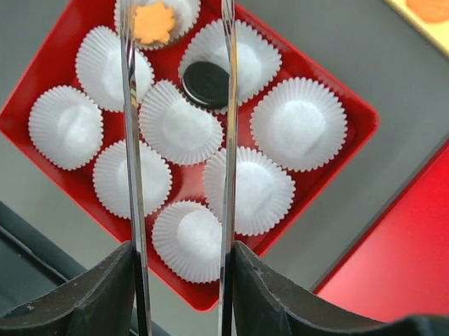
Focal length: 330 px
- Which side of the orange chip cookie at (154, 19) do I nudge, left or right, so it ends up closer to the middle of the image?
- left
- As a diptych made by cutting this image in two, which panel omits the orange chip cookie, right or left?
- right
